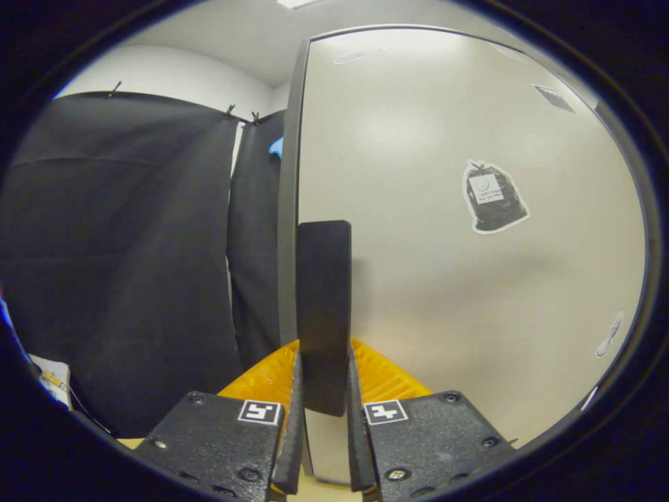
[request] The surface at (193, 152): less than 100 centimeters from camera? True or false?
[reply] true
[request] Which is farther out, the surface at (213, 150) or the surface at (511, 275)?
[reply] the surface at (213, 150)
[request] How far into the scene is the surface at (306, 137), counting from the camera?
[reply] 19.5 centimeters
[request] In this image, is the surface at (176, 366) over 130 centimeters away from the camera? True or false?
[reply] false
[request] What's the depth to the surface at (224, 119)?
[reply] 76.7 centimeters
